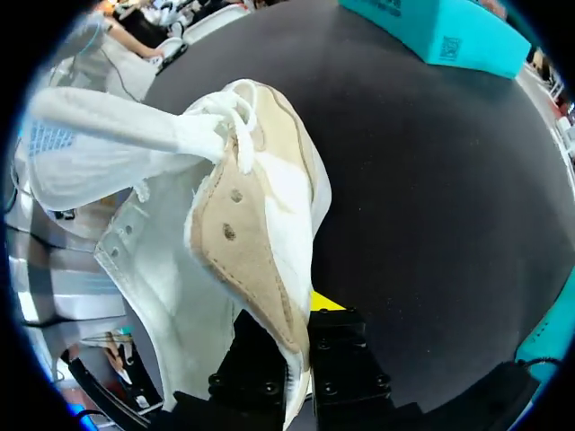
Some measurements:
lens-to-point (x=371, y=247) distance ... 14 cm.
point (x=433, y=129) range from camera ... 14 cm.
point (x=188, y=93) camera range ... 26 cm.
